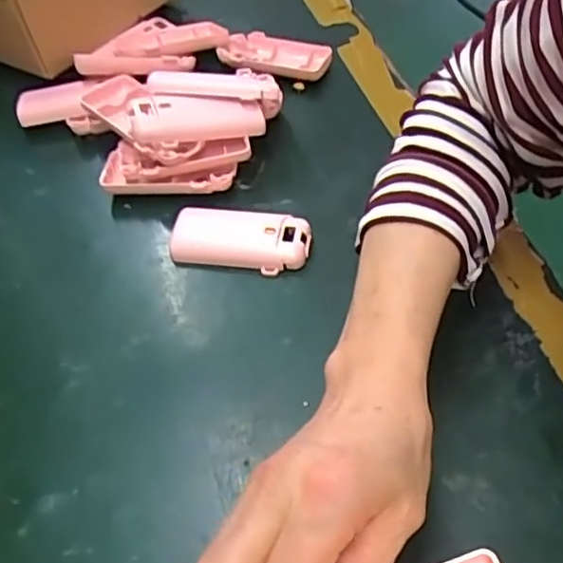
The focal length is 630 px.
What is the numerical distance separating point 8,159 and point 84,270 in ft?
0.454

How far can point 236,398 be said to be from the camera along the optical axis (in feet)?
1.232

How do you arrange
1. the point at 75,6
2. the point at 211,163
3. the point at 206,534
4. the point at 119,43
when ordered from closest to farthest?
the point at 206,534 < the point at 211,163 < the point at 119,43 < the point at 75,6

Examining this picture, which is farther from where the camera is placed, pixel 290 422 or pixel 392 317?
pixel 290 422

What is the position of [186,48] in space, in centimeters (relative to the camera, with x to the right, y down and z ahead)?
(-7.7, -19.5, 57.0)

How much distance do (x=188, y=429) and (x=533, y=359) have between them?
0.213 metres

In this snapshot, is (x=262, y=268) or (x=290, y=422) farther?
(x=262, y=268)

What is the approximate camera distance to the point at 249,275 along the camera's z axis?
440 mm

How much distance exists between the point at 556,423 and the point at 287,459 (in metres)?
0.192

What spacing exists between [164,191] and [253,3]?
0.292 meters

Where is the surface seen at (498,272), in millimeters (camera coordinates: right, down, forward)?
(147, -5, 413)

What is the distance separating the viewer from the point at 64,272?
0.453 metres

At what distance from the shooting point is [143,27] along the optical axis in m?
0.610

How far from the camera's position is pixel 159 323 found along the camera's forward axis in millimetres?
417

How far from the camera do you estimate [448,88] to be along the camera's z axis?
0.347 meters

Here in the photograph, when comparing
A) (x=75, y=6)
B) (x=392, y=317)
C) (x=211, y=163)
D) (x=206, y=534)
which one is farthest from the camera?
(x=75, y=6)

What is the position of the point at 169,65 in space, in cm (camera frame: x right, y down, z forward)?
(-8.9, -17.5, 55.5)

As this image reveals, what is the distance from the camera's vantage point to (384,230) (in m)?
0.322

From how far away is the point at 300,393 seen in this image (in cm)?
37.4

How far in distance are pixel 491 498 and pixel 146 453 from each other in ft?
0.635

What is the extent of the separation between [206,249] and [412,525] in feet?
0.842

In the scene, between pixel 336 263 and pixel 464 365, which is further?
pixel 336 263

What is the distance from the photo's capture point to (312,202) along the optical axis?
47.1cm
